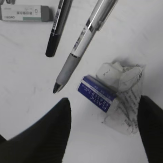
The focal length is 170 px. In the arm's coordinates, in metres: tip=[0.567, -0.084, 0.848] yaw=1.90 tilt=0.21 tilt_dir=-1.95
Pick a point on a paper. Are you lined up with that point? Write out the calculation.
Paper: pixel (127, 88)
Where the gripper would land: (113, 80)
Gap right in the picture ≈ 0.016 m
Gap up in the picture ≈ -0.001 m
Picture right, in the arm's axes = (cos(yaw), sin(yaw)) = (cos(1.90), sin(1.90)) = (-0.323, 0.946)
Picture up, in the arm's axes = (-sin(yaw), cos(yaw)) = (-0.946, -0.323)
Move = gap right × picture right + gap up × picture up = 0.016 × (-0.323, 0.946) + (-0.001) × (-0.946, -0.323) = (-0.004, 0.015) m
New position = tip + move = (0.567, -0.084) + (-0.004, 0.015) = (0.563, -0.069) m
Length of the move = √((-0.004)² + 0.015²) = 0.016 m
Lined up (within 0.02 m)? 0.016 < 0.02, so yes
